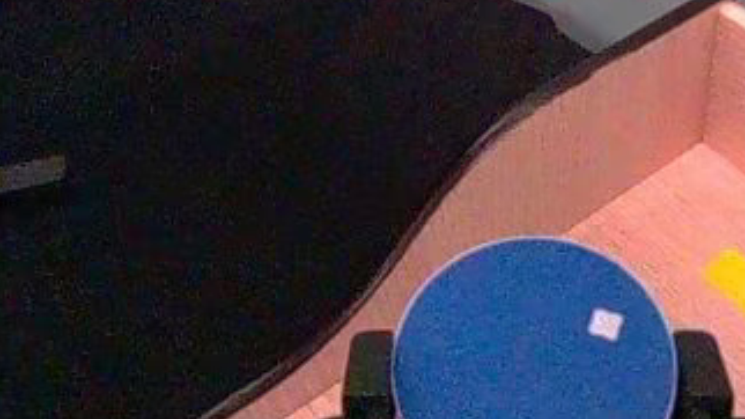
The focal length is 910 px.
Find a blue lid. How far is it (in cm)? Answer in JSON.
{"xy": [535, 359], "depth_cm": 15.0}
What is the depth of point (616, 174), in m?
0.265
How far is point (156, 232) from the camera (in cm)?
38.3
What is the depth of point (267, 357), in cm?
33.5
